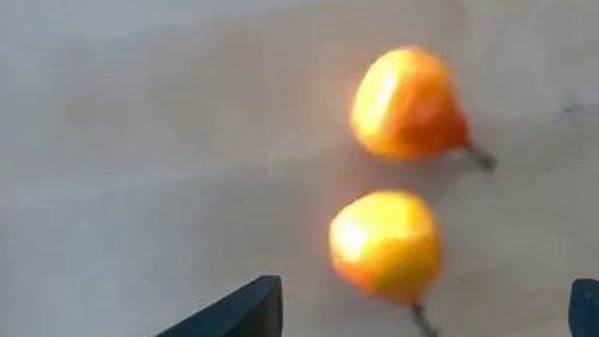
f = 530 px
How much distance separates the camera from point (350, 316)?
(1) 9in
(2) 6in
2
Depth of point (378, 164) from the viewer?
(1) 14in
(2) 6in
2
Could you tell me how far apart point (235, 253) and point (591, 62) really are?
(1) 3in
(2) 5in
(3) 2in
2
